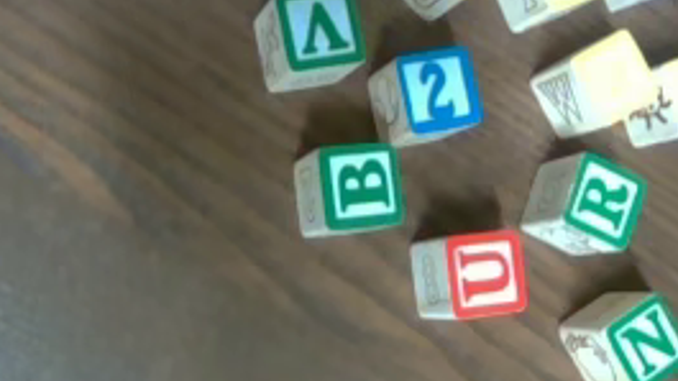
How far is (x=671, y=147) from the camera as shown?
1.270ft

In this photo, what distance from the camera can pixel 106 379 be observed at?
29.2 centimetres

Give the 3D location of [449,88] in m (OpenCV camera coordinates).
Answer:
(0.039, -0.037, 0.320)

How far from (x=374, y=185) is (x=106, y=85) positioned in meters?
0.11

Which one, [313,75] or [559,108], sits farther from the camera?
[559,108]

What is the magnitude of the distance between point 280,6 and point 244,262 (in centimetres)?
9.5

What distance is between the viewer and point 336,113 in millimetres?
336

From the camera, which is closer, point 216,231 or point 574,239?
point 216,231

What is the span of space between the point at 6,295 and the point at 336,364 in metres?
0.13

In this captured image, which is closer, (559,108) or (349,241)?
(349,241)

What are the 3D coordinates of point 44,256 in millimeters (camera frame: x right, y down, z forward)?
(-107, 24, 291)

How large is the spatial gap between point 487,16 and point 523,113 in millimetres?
43

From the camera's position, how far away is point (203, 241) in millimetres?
311

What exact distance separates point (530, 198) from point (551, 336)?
0.06 m

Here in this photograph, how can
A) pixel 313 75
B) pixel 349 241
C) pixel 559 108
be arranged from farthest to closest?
pixel 559 108 > pixel 349 241 > pixel 313 75

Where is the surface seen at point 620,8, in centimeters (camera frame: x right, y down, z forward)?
(11.8, -7.7, 38.2)

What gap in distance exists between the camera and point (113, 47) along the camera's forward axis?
30.9cm

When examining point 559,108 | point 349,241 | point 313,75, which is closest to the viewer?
point 313,75

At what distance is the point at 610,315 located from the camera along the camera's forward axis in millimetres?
340

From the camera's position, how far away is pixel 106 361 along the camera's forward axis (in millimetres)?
293

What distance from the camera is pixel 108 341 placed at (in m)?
0.29

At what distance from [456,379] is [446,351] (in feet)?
0.04

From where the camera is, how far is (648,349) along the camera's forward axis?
0.33 m
